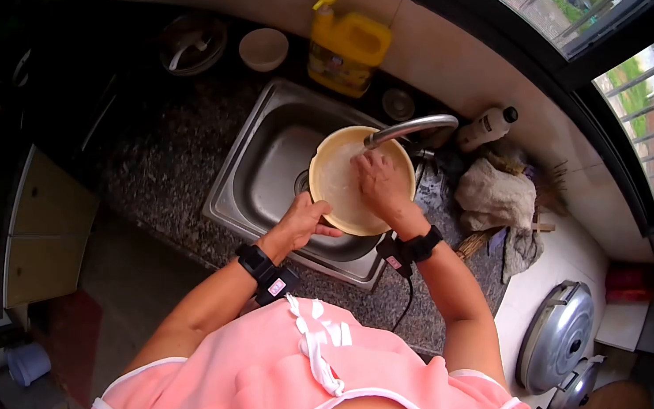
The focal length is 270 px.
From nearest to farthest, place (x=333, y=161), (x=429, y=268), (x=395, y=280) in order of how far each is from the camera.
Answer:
(x=429, y=268)
(x=333, y=161)
(x=395, y=280)

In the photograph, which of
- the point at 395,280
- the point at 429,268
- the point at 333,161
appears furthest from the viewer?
the point at 395,280

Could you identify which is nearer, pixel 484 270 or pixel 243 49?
pixel 243 49

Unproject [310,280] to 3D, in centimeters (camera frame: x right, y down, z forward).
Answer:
(-3.2, 15.9, 55.2)

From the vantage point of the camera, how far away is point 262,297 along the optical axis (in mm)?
360

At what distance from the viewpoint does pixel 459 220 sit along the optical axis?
60.1cm

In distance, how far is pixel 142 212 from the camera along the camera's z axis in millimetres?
507

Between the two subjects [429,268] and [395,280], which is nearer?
[429,268]

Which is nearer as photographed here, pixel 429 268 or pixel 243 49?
pixel 429 268

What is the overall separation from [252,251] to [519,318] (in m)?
0.764

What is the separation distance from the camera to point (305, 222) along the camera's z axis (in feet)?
1.322

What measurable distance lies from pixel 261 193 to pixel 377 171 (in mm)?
381

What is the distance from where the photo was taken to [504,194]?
494 mm

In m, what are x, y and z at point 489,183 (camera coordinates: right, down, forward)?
(0.357, -0.042, 0.517)

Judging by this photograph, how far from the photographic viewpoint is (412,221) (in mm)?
372

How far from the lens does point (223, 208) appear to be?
55.1 cm

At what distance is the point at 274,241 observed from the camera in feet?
1.270

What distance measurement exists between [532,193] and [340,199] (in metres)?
0.449

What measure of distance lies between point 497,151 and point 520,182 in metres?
0.093

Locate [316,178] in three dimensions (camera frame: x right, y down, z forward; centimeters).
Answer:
(-1.7, -4.5, 45.9)

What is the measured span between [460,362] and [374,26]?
0.514m

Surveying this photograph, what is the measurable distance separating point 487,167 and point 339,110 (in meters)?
0.375

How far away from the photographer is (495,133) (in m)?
0.474
